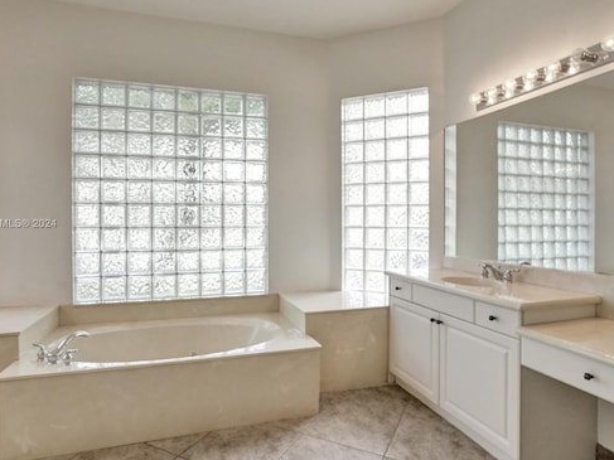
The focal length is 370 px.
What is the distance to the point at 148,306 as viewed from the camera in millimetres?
2853

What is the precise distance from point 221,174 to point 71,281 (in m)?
1.38

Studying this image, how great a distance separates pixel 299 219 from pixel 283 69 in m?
1.30

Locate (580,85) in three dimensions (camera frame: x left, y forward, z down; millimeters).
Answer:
(-1409, 1917, -748)

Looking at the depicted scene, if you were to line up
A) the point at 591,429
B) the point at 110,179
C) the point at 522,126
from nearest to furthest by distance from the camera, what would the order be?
1. the point at 591,429
2. the point at 522,126
3. the point at 110,179

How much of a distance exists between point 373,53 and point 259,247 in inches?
75.7

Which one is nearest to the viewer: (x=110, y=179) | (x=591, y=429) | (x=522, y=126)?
(x=591, y=429)

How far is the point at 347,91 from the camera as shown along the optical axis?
3205mm

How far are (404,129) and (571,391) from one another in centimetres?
212

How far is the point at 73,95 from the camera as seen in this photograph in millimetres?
2670

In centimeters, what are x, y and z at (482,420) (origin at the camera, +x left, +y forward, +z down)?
(-89, 190, 96)

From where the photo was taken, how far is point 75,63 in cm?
266

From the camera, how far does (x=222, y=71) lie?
9.82 feet

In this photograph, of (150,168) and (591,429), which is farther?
(150,168)

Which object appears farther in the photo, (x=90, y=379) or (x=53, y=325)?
(x=53, y=325)

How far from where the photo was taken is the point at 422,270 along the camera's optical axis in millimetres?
2789

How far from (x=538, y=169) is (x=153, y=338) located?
277 cm

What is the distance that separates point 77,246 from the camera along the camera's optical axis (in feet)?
8.97

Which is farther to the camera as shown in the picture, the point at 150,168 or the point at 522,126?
the point at 150,168

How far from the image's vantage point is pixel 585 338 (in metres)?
1.51

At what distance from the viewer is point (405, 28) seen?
9.92 ft

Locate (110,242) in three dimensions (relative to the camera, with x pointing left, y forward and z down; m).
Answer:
(1.51, 2.79, 0.10)

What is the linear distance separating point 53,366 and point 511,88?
10.3 feet
